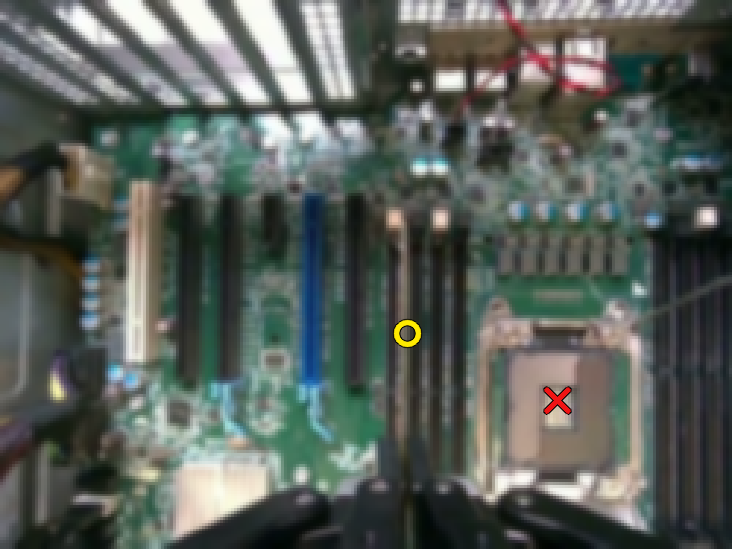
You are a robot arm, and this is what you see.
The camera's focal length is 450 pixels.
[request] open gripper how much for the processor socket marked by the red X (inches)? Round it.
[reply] ~2 inches
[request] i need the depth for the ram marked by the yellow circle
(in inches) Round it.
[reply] ~8 inches
